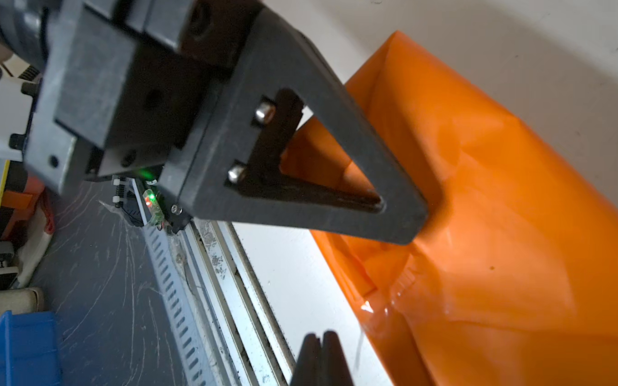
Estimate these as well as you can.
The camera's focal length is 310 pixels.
**Question:** Out of the spot at (432, 147) and the spot at (605, 94), which one is the farther away?
**Answer:** The spot at (605, 94) is further away.

**Question:** Depth reading at the spot at (354, 146) in millimetres?
**Answer:** That's 95 millimeters.

**Question:** what depth is the spot at (376, 81) at
[millimetres]
**Answer:** Looks like 122 millimeters.

**Question:** Let me know the depth of the spot at (469, 274). [millimetres]
**Answer:** 95 millimeters.

**Question:** What depth does the camera see the spot at (14, 311) at in millimetres?
**Answer:** 548 millimeters.

**Question:** I want to know how far the spot at (180, 256) is from the camera. [millimetres]
**Answer:** Estimated at 373 millimeters.

**Question:** Find the distance between the spot at (180, 256) and the spot at (605, 94). [millimetres]
**Answer:** 408 millimeters

